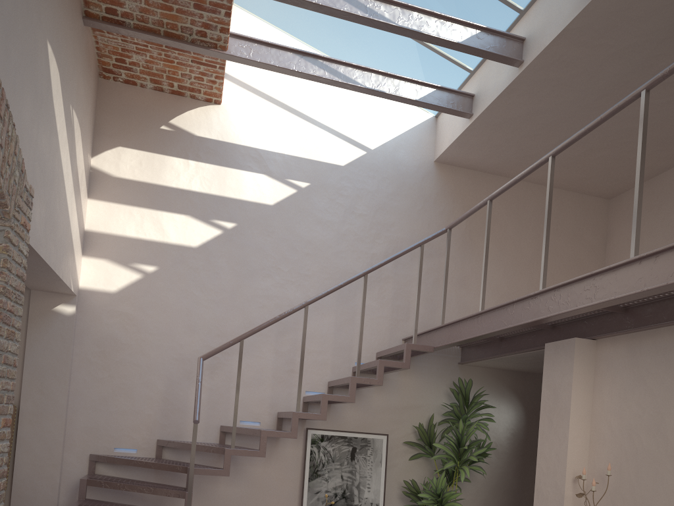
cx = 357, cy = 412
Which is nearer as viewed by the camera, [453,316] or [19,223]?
[19,223]

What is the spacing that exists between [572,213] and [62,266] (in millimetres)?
5646

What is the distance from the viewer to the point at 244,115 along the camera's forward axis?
6115mm

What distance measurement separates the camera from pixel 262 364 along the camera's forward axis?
6.15 metres

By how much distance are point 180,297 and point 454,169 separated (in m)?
3.39

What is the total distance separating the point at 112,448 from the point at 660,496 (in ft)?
15.5

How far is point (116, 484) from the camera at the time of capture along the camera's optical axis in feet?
16.9

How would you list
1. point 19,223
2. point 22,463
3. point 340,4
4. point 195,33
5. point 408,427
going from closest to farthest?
point 19,223
point 340,4
point 195,33
point 22,463
point 408,427

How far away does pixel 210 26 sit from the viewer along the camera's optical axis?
16.3ft

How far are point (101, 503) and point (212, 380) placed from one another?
159 centimetres

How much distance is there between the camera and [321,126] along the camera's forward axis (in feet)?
20.8

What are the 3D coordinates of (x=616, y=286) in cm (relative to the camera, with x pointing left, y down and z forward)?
(-145, -70, 333)

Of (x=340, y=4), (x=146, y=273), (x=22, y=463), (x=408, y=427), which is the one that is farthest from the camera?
(x=408, y=427)

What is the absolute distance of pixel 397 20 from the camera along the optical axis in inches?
183

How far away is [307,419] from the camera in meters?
5.94

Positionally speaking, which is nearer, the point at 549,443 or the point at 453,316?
the point at 549,443

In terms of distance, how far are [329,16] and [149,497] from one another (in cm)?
498

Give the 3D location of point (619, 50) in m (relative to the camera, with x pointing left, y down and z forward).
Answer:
(-2.01, -2.78, 4.58)

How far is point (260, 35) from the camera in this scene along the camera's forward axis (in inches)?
243

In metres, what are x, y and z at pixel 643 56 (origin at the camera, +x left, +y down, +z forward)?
(-2.22, -2.76, 4.63)

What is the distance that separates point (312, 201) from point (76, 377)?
298cm

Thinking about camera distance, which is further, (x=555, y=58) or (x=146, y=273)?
(x=146, y=273)

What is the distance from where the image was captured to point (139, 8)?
4.80 metres
